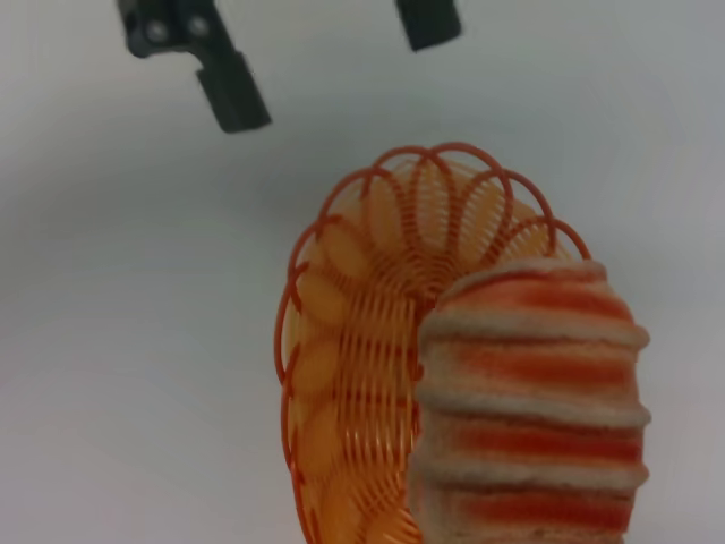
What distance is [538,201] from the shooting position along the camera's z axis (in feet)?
1.097

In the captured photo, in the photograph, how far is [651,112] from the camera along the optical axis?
0.370 m

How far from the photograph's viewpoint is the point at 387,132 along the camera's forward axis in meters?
0.340

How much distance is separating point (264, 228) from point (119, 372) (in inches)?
3.43

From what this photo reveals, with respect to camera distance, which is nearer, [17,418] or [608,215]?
[17,418]

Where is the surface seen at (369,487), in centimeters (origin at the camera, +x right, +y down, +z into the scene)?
(0.0, 8.4, 27.0)

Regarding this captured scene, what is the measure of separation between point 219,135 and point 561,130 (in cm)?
17.3

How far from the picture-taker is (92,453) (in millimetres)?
271

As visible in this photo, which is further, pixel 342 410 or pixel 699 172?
pixel 699 172

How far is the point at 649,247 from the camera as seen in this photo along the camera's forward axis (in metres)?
0.343

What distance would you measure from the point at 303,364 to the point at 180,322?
0.057 meters

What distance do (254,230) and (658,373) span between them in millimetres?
199

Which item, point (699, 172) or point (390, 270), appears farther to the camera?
point (699, 172)

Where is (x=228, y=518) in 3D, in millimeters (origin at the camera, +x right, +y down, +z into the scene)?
(-56, 96, 272)

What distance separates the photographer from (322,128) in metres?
0.334

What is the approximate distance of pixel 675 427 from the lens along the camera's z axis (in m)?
0.315

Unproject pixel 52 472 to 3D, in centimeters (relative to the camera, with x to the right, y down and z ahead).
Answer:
(-12.2, 7.6, 26.6)

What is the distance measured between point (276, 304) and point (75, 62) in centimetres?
14.9

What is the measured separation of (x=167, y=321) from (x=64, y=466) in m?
0.068

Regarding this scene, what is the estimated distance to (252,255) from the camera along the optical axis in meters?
0.308

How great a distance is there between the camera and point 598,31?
0.382 m
